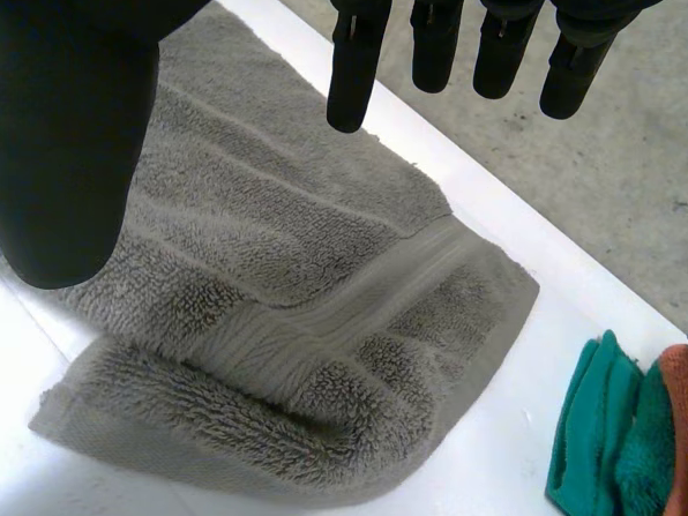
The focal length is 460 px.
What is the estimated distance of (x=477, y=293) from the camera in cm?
32.0

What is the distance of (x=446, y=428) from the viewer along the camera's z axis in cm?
22.7

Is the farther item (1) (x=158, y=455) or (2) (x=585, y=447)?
(2) (x=585, y=447)

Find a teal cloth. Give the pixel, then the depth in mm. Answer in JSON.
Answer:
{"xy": [600, 439], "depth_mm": 257}

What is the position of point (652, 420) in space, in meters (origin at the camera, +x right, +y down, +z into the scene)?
(0.172, 0.091, 0.251)

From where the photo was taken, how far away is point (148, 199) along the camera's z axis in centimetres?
22.9

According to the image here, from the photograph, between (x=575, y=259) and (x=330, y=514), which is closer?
(x=330, y=514)

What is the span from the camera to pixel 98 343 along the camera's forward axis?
0.167 metres

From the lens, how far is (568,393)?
0.978ft

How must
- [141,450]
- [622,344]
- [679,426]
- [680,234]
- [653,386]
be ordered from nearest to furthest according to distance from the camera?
[141,450] < [679,426] < [653,386] < [622,344] < [680,234]

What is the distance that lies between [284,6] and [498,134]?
0.359 meters

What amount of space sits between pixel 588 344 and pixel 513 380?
11.9cm

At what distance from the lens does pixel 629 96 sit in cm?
48.8

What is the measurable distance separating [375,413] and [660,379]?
8.55 inches

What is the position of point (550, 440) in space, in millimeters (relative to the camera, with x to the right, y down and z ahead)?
(119, 105, 261)

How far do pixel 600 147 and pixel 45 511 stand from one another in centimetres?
58.0

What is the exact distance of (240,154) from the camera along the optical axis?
0.987ft

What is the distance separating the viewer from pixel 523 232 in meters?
0.489
